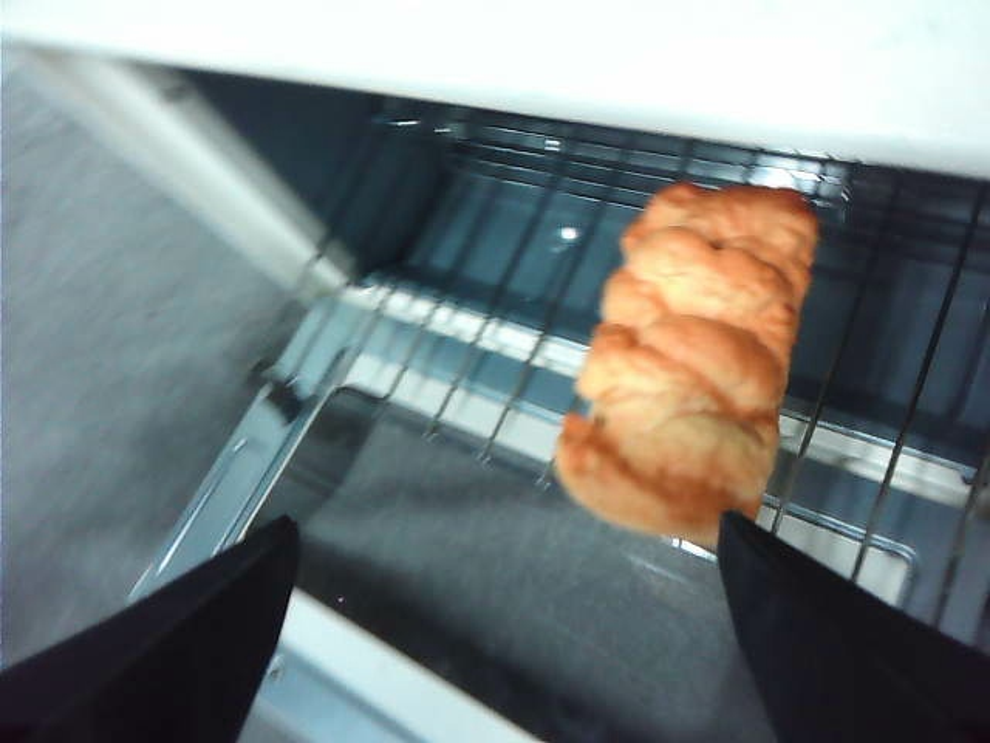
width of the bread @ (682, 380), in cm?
My estimate is 5.3cm.

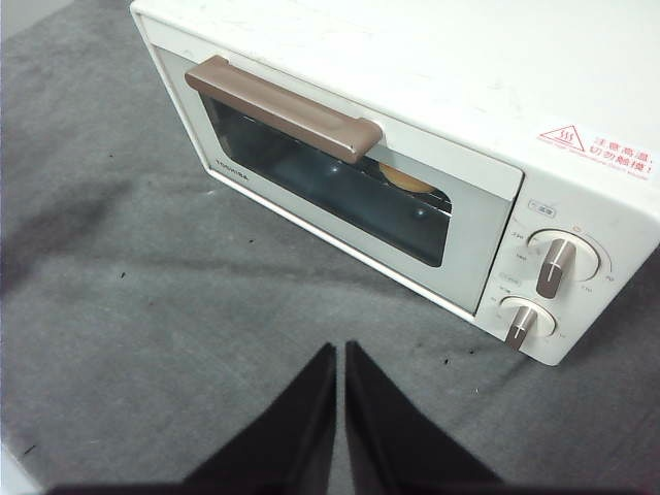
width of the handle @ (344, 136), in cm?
My estimate is 2.5cm.

